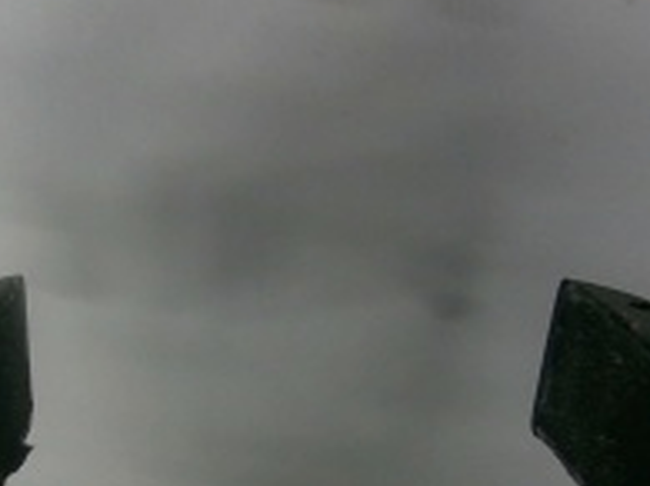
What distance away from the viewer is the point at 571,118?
0.407 feet

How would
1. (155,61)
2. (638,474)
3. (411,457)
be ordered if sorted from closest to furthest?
(638,474) → (155,61) → (411,457)

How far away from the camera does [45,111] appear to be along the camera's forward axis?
0.119 m

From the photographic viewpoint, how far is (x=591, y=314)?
0.094m

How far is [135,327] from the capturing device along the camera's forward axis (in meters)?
0.129

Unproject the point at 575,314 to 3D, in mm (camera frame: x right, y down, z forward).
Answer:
(31, 9, 97)

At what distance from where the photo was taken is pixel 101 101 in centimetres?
11.9

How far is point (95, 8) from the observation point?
0.115 meters

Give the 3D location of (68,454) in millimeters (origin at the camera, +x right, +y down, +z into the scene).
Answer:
(-51, 42, 135)

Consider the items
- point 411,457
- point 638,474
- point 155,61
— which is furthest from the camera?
point 411,457

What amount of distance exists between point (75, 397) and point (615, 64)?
0.109 m

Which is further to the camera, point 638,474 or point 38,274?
point 38,274

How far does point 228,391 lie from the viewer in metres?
0.133

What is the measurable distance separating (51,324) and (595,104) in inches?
3.92

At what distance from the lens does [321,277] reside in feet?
0.422

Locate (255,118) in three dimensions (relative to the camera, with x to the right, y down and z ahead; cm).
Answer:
(-1.2, -2.1, 12.1)

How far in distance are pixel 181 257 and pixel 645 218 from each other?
3.06 inches

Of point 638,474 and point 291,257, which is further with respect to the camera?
point 291,257

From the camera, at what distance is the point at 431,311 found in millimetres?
131

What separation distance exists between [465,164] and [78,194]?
66 mm

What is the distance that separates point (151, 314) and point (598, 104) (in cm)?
8.2

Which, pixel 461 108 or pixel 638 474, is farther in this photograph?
pixel 461 108
